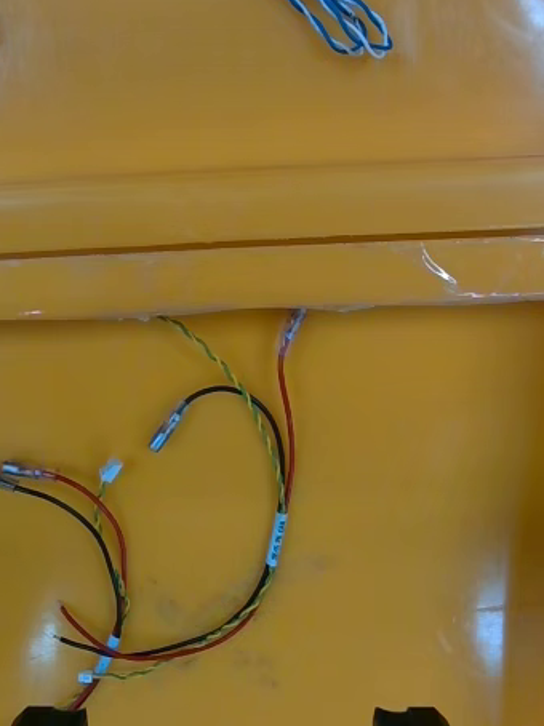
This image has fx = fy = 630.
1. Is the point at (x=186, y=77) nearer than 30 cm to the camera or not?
Yes.
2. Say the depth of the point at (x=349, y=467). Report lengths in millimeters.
I'd estimate 245 mm.
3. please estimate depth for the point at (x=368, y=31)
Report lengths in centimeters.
20.7 cm or so.
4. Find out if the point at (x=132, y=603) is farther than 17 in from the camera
No.
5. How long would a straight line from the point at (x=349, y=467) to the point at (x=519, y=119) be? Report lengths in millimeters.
Roughly 133 mm.
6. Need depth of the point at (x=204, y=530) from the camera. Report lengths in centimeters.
About 24.8 cm from the camera.
